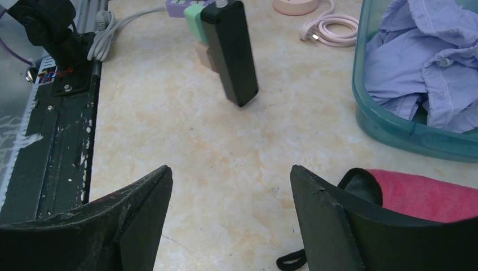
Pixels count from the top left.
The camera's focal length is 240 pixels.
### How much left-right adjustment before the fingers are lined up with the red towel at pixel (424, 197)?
Right: 9.2 inches.

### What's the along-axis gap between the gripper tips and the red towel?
2.1 inches.

